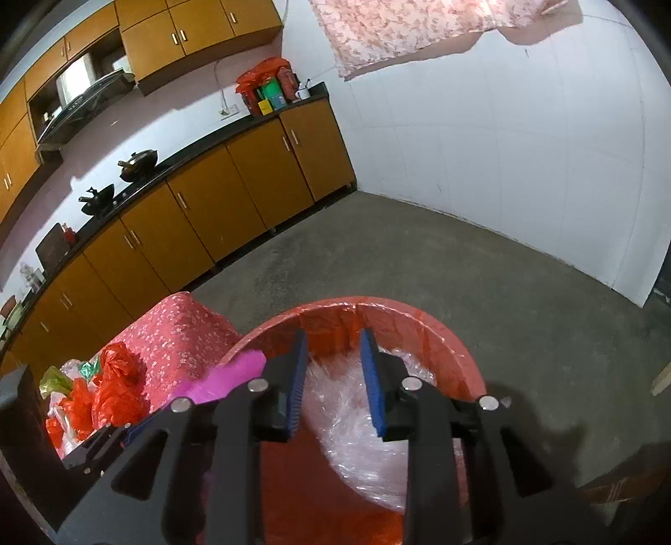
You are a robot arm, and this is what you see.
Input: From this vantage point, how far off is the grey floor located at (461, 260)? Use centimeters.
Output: Roughly 96.6 cm from the viewpoint.
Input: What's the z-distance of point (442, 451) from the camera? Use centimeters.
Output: Around 5.2 cm.
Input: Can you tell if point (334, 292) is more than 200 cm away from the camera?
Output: Nope
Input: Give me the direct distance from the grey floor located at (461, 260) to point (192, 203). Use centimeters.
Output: approx 147.3 cm
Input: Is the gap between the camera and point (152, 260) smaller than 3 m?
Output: Yep
